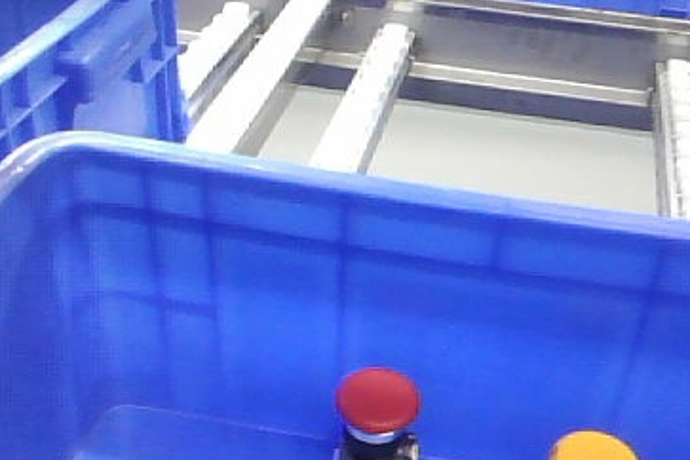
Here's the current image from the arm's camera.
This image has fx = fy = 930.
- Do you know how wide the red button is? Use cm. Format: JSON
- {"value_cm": 3.7}
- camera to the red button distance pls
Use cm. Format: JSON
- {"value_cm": 42.9}
